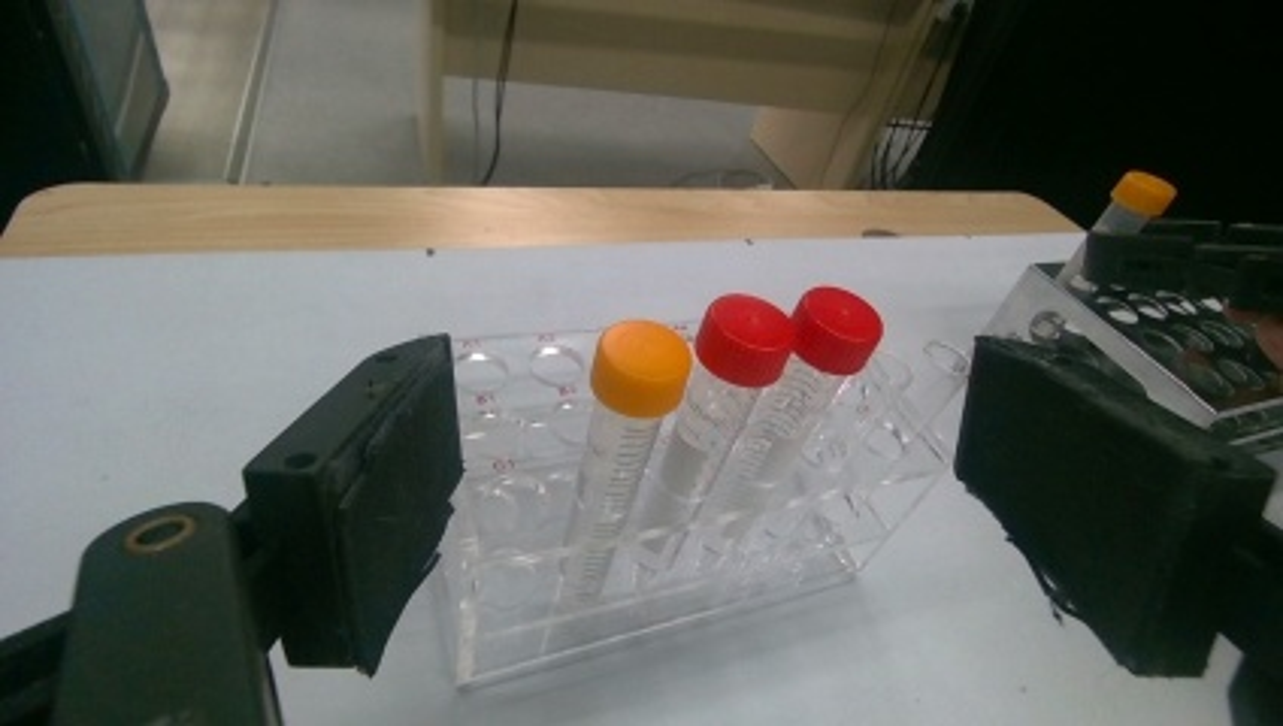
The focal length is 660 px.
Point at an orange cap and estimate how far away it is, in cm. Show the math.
Position in the image: (643, 352)
Endpoints: (629, 416), (652, 322)
Apparent size = sqrt((652 - 629)^2 + (416 - 322)^2) = 97 px
True size: about 2.1 cm
Depth = focal length * true size / apparent size = 660 * 2.1 / 97 = 14.3 cm
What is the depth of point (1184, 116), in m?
1.046
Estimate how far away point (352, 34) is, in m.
2.364
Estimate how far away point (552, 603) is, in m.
0.205
